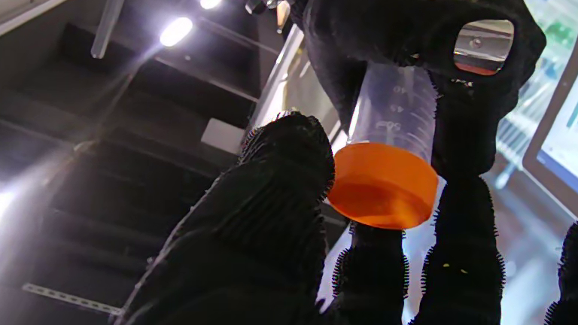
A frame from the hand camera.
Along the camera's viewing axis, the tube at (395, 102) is 0.15 meters out.
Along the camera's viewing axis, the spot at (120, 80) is 5.04 meters out.
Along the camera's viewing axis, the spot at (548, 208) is 0.67 meters out.
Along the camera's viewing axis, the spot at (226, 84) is 4.96 meters out.
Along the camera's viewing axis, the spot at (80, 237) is 3.49 meters out.
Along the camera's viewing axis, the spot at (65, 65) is 4.86 meters out.
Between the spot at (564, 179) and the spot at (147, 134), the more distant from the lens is the spot at (147, 134).
